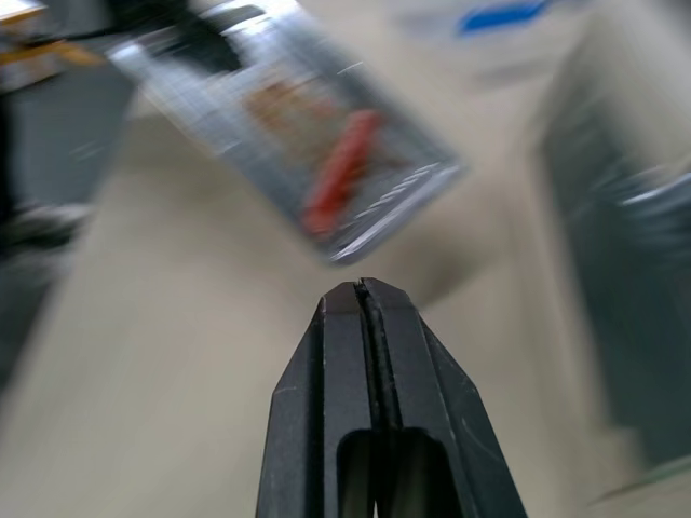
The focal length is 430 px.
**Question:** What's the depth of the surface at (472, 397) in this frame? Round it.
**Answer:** 0.06 m.

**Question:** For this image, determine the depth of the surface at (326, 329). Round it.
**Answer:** 0.07 m.

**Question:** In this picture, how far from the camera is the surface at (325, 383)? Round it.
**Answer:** 0.06 m.

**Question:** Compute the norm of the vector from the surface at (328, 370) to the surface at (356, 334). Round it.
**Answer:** 0.01 m.

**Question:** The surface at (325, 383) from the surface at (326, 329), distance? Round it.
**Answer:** 0.01 m.

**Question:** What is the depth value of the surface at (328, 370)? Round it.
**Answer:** 0.06 m.

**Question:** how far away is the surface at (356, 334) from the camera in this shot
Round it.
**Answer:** 0.07 m.

